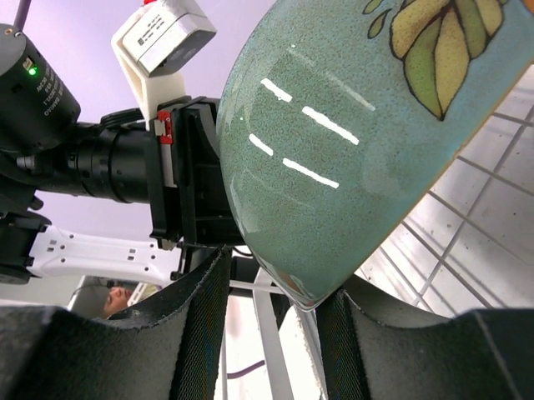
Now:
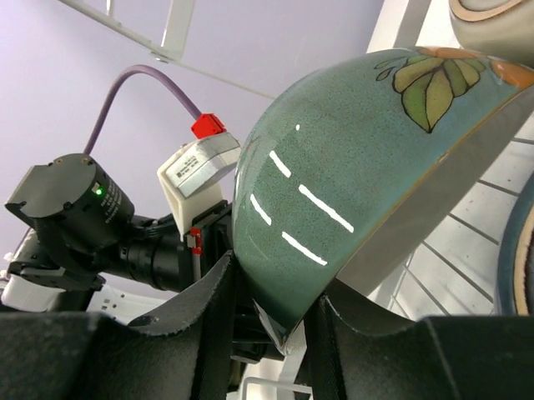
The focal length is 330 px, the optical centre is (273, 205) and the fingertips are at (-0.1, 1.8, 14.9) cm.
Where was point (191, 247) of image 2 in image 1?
[160, 134]
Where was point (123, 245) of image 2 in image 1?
[70, 149]
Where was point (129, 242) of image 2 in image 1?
[78, 145]
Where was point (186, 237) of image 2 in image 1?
[153, 122]
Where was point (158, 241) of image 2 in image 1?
[114, 142]
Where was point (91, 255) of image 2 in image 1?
[27, 159]
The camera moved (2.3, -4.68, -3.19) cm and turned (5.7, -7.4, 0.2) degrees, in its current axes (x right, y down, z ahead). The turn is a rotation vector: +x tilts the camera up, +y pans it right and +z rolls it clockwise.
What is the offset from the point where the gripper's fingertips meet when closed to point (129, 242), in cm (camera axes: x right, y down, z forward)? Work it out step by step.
Same point in image 1: (78, 145)
Lens distortion: small
Without the rotation = (78, 145) rotated by (-5.7, 7.4, -0.2) degrees = (134, 182)
Parallax in y = 182 - 242 = -60 px
Pixels from centre = 182 - 205 = -23 px
Depth = (focal length * move down - pixels from centre * move ahead) / parallax = (330 * (-4.68) - (-23) * (-3.19)) / (-60) = (-1544.4 - 73.37) / (-60) = -1617.77 / (-60) = 27.0 cm
Right of the camera = (x - centre x) * depth / focal length = (129 - 273) * 27.0 / 330 = -11.8 cm
Down from the camera = (y - centre y) * depth / focal length = (242 - 205) * 27.0 / 330 = 3.0 cm
Offset = (right, down, depth) - fingertips = (-11.8, 3.0, 27.0) - (-0.1, 1.8, 14.9) = (-11.7, 1.2, 12.1) cm
Between the fingers? no
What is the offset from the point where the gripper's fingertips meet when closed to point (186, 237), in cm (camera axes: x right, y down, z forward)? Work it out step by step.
Same point in image 1: (153, 122)
Lens distortion: small
Without the rotation = (153, 122) rotated by (-5.7, 7.4, -0.2) degrees = (201, 159)
Parallax in y = 159 - 237 = -78 px
Pixels from centre = 159 - 205 = -46 px
Depth = (focal length * move down - pixels from centre * move ahead) / parallax = (330 * (-4.68) - (-46) * (-3.19)) / (-78) = (-1544.4 - 146.74) / (-78) = -1691.14 / (-78) = 21.7 cm
Right of the camera = (x - centre x) * depth / focal length = (186 - 273) * 21.7 / 330 = -5.7 cm
Down from the camera = (y - centre y) * depth / focal length = (237 - 205) * 21.7 / 330 = 2.1 cm
Offset = (right, down, depth) - fingertips = (-5.7, 2.1, 21.7) - (-0.1, 1.8, 14.9) = (-5.6, 0.3, 6.8) cm
Between the fingers? no
